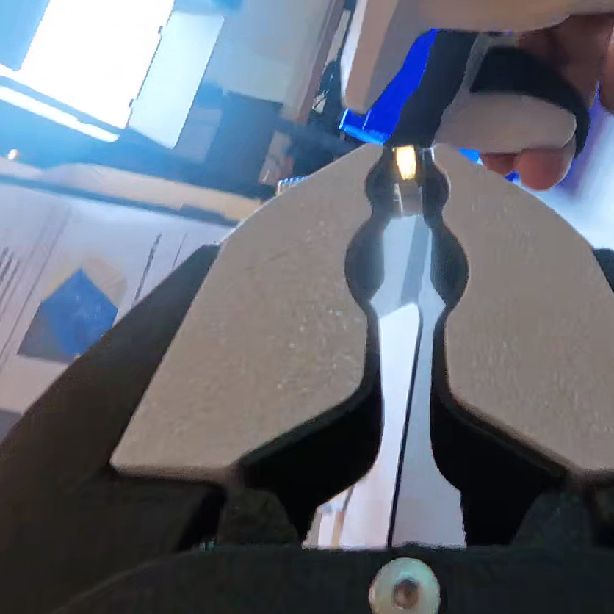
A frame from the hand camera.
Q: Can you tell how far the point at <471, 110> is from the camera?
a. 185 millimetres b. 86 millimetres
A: a
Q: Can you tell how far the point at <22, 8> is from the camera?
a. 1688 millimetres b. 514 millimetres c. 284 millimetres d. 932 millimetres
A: b
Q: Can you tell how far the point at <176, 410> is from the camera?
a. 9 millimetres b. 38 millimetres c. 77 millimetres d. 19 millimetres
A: c
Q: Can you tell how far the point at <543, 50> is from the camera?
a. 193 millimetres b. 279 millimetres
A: a
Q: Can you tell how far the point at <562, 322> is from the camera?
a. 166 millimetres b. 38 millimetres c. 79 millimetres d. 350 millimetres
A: c
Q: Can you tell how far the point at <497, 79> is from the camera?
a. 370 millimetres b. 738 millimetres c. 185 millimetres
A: c
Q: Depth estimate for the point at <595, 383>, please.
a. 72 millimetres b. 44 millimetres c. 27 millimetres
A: a
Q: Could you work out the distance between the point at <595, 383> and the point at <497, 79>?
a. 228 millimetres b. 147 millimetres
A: b
